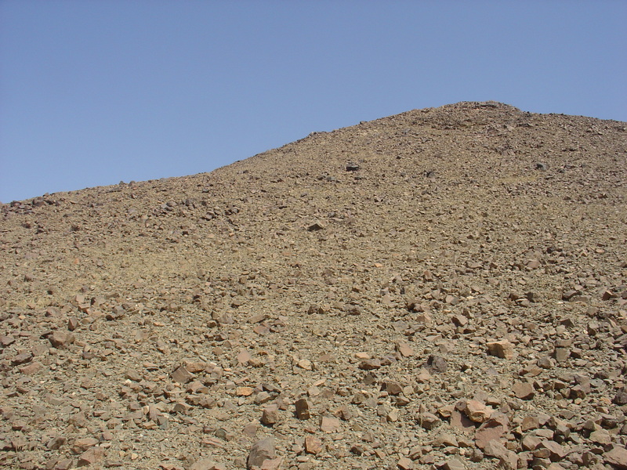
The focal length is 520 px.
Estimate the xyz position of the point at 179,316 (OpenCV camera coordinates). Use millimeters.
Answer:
(-1963, 1196, 7656)

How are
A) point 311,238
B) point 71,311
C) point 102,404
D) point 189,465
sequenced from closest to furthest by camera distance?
point 189,465
point 102,404
point 71,311
point 311,238

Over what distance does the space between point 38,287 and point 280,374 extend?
15.8 feet

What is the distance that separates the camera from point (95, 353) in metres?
6.62

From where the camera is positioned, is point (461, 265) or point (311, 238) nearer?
point (461, 265)

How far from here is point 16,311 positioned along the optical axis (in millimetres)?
7656

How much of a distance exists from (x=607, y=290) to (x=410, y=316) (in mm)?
2868

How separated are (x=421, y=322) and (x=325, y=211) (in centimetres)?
513

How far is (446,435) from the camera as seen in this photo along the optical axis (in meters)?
5.06

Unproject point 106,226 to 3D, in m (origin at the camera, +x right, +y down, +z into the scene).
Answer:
(-4.60, -0.18, 11.62)

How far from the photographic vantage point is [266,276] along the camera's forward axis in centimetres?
882

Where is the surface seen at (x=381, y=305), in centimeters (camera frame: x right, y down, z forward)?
(101, 104, 778)

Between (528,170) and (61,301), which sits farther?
(528,170)

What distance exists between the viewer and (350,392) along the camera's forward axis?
5.80m

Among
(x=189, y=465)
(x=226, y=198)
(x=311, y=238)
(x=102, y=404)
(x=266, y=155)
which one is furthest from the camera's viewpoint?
(x=266, y=155)

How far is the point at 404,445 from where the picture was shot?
5004 millimetres

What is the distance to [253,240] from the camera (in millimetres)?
10570

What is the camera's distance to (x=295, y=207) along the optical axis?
1223 centimetres

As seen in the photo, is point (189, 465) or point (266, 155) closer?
point (189, 465)

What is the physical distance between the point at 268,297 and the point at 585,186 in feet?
28.1

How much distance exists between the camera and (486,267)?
8734 mm

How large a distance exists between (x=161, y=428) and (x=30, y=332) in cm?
294

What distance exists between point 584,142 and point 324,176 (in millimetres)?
8236
